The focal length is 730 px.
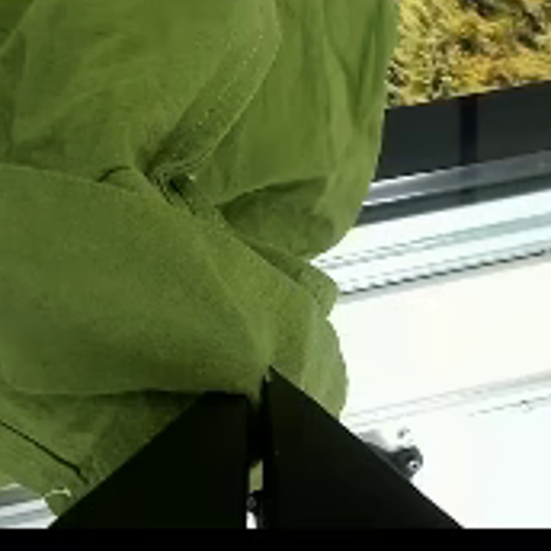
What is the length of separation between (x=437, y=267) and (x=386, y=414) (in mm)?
100

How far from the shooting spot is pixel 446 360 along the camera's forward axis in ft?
1.551

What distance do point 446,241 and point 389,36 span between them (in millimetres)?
141

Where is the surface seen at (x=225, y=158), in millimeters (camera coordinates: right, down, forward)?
(-23, -53, 336)

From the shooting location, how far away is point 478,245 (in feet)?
1.509

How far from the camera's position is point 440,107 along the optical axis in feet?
1.404

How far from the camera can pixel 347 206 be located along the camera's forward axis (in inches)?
15.50

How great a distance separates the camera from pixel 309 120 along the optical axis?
0.349 meters

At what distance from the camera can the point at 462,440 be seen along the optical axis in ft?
1.622

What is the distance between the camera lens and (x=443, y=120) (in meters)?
0.431

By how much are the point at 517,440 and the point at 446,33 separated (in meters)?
0.271

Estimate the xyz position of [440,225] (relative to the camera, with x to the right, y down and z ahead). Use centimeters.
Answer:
(10.1, -3.0, 45.3)

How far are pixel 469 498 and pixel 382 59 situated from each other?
308 millimetres

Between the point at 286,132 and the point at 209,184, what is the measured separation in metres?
0.045

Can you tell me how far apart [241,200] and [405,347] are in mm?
163

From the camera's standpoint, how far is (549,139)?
0.448 metres

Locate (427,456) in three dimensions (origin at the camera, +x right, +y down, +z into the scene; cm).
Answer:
(10.2, 12.2, 49.3)

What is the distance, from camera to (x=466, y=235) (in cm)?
45.7
